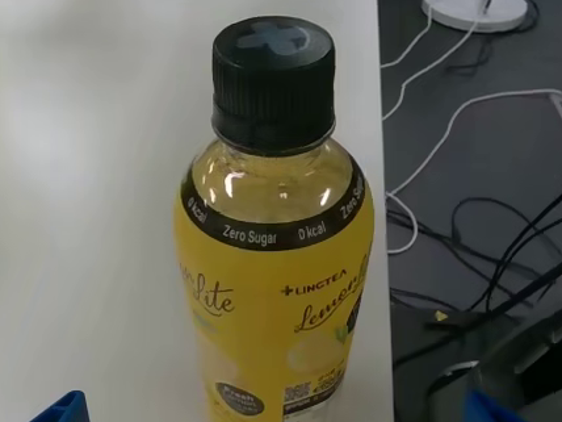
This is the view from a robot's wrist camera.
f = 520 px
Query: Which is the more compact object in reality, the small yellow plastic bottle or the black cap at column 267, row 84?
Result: the black cap
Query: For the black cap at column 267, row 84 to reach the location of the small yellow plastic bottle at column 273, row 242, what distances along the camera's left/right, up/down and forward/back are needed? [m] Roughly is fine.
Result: right: 0.00 m / down: 0.03 m / forward: 0.02 m
